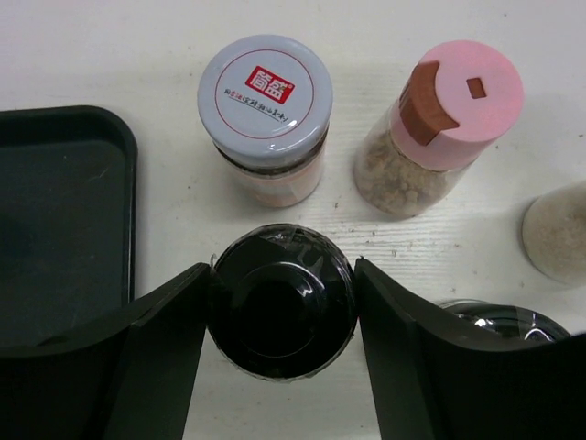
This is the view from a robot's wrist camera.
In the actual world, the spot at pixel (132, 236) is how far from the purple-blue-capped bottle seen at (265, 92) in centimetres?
13.0
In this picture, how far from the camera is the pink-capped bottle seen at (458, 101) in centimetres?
14.5
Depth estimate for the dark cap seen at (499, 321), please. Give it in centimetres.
12.6
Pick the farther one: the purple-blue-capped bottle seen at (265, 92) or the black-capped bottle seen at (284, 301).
purple-blue-capped bottle
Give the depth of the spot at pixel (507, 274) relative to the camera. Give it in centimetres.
23.6
